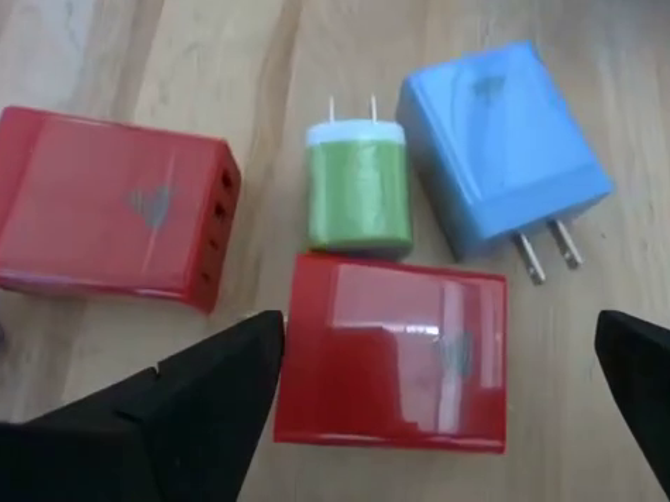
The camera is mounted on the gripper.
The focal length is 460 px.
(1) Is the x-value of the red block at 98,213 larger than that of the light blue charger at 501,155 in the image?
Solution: no
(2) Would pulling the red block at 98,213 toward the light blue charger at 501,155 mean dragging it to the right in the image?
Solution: yes
